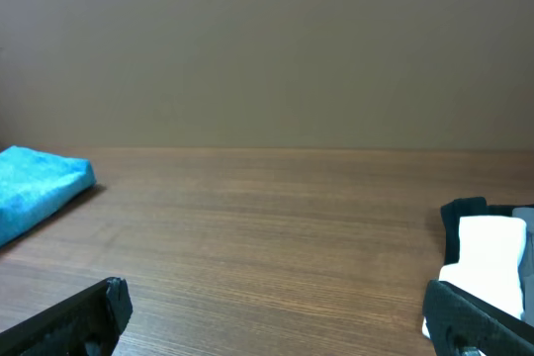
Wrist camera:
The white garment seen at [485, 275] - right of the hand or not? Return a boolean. True
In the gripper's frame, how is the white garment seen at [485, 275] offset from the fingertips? 18.4 centimeters right, 12.5 centimeters down, 15.0 centimeters forward
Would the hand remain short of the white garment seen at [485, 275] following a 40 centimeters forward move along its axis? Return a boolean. False
